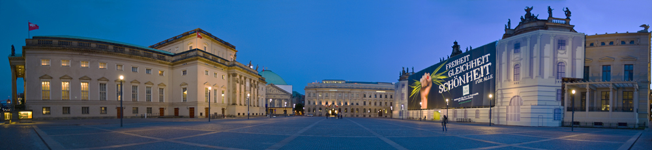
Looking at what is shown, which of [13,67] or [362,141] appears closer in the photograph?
[362,141]

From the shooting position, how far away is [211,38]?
66.6 meters

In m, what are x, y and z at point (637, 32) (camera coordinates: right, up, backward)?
(35.59, 4.80, -38.19)

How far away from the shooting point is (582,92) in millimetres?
40062

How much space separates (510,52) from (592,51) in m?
9.84

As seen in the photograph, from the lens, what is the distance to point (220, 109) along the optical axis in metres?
62.0

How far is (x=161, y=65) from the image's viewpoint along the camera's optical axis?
57406mm

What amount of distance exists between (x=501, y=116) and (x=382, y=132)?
2523 centimetres

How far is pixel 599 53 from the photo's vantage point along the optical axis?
3962cm

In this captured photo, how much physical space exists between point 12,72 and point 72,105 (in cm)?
1687

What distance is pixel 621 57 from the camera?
38.7 m

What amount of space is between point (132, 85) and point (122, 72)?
259 centimetres

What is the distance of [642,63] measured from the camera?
37969 millimetres

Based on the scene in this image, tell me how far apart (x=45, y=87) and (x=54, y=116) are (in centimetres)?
406

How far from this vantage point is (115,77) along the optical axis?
2004 inches

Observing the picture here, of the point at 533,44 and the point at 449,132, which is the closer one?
the point at 449,132

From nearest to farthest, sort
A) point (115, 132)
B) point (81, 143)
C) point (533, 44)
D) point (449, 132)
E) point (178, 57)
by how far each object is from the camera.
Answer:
1. point (81, 143)
2. point (115, 132)
3. point (449, 132)
4. point (533, 44)
5. point (178, 57)

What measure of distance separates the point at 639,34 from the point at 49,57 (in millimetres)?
73416

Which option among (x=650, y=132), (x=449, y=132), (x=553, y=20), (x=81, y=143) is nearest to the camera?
(x=81, y=143)

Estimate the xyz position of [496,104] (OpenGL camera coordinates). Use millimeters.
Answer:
(21570, -3753, -42344)

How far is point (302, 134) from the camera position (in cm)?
2028

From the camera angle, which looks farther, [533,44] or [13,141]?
[533,44]

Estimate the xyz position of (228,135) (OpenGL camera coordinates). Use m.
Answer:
(-5.41, -3.35, -18.58)
